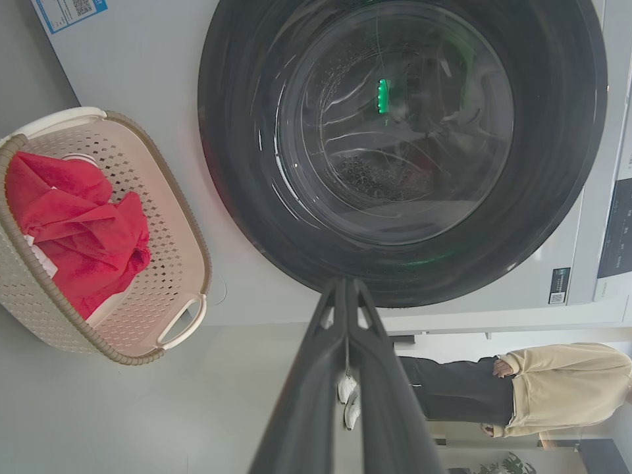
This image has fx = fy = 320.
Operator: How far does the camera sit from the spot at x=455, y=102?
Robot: 41.5 centimeters, roughly.
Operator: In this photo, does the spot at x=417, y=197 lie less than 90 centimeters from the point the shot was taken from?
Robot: Yes
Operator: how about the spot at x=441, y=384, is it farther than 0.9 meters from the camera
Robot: Yes
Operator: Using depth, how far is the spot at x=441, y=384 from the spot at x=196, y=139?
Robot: Around 164.3 centimeters, point to point.
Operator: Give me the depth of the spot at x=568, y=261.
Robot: Depth: 44.4 centimeters.
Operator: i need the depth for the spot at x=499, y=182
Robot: Approximately 40.3 centimeters.
